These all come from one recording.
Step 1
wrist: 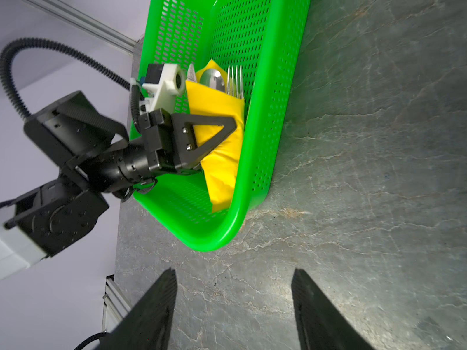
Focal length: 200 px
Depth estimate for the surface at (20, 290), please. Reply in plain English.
Estimated at 52.2cm.

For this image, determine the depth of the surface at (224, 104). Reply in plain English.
That's 25.7cm.

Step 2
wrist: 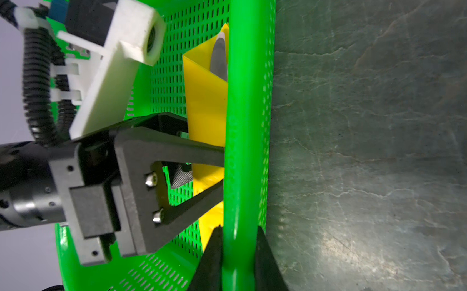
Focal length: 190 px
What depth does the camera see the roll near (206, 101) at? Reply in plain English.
15.6cm, roughly.

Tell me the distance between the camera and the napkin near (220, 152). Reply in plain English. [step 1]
It's 24.9cm away.

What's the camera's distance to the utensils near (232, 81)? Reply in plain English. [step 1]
The camera is 29.9cm from the utensils near (232, 81).

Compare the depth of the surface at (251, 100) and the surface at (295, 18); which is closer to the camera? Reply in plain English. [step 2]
I'd say the surface at (251, 100).

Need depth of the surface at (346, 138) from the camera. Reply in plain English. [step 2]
Somewhere near 13.5cm.

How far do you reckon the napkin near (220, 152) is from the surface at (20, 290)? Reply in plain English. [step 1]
Approximately 67.5cm.

